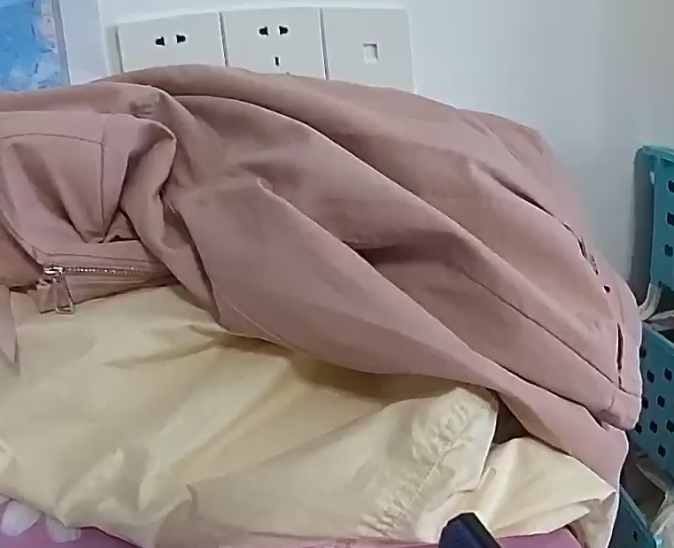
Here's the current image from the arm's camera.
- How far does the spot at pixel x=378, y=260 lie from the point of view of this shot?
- 25.2 cm
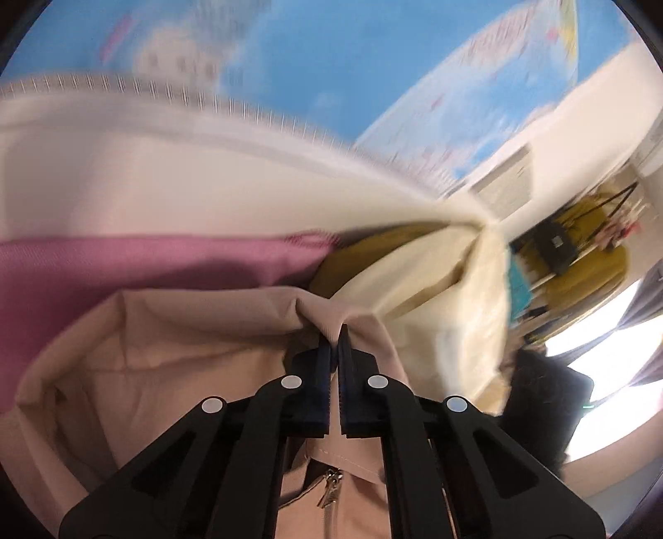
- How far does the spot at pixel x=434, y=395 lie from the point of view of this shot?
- 17.1 cm
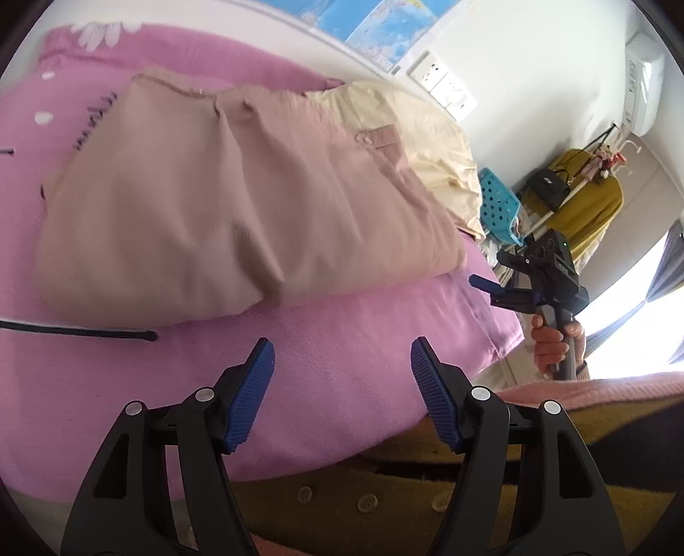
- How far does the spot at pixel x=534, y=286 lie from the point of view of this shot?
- 27.4 cm
